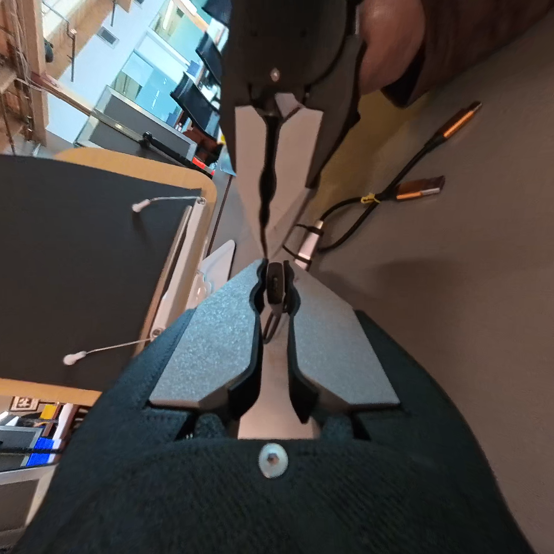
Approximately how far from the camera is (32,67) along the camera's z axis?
437.4 cm

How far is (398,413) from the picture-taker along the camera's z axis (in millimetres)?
61

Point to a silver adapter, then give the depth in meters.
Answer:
(310, 241), 0.233 meters

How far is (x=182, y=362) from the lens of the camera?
0.242 ft

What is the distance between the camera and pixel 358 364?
0.073 metres

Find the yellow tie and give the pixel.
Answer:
[368, 198]

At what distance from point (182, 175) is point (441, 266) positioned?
1.233ft

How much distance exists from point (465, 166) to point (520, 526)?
0.195m

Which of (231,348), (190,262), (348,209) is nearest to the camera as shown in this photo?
(231,348)

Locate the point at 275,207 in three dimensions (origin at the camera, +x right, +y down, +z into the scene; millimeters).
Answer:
(-1, -48, 174)

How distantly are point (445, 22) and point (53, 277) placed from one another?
0.422 meters

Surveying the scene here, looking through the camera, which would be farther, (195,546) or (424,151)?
(424,151)

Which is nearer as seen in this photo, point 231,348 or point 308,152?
point 231,348

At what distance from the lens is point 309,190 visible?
163 millimetres

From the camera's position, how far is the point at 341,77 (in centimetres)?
13.3

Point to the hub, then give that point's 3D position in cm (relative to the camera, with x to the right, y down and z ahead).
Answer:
(274, 284), at (-0.1, 0.3, 12.4)

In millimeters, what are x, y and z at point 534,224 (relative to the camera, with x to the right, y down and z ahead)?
(136, -28, 134)

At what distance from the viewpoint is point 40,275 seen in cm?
29.3

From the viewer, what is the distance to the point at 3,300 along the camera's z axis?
0.276m

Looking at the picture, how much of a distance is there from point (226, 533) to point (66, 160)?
0.496 m
